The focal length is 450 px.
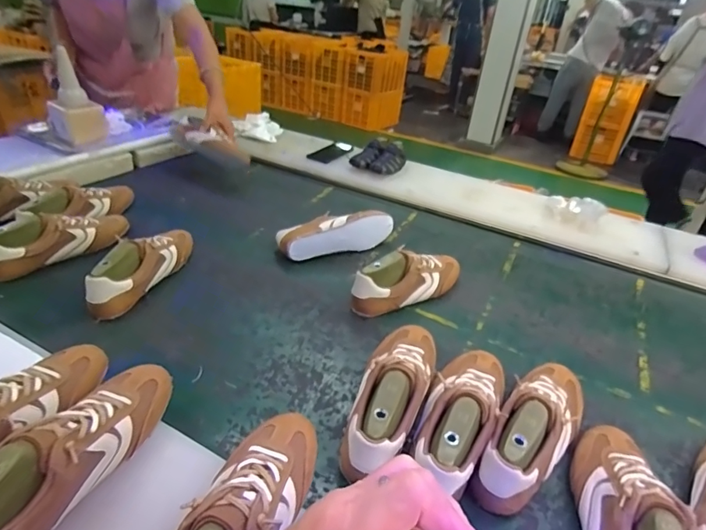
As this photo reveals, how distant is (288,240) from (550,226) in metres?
0.690

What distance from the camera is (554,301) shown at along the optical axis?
0.922 m

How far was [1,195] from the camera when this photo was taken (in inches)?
37.36

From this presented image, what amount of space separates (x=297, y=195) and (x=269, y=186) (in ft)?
0.294

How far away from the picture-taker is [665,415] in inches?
26.99

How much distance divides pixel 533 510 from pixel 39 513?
517mm

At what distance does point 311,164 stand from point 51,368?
0.931 meters

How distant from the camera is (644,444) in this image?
2.111 ft

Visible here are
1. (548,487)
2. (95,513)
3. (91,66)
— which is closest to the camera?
(95,513)

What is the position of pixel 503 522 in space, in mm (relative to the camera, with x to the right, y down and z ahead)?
(176, 299, 520)

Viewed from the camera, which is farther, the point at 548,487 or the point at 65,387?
the point at 548,487

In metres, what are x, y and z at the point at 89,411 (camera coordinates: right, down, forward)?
(-0.268, 0.149, 0.455)

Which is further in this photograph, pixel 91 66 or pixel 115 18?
pixel 91 66

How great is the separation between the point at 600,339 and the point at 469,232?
1.429 ft

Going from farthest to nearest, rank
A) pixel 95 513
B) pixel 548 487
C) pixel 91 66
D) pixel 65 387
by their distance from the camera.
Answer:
pixel 91 66 > pixel 548 487 > pixel 65 387 > pixel 95 513

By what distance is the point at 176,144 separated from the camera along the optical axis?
4.412 ft

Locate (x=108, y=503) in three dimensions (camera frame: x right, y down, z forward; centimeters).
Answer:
(-24.7, 24.1, 45.2)

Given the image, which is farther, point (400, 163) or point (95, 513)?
point (400, 163)

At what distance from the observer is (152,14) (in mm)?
1357

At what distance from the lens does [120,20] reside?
134.5cm

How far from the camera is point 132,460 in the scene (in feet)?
1.576

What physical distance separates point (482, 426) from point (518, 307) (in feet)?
1.319

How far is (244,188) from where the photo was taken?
122.5 centimetres
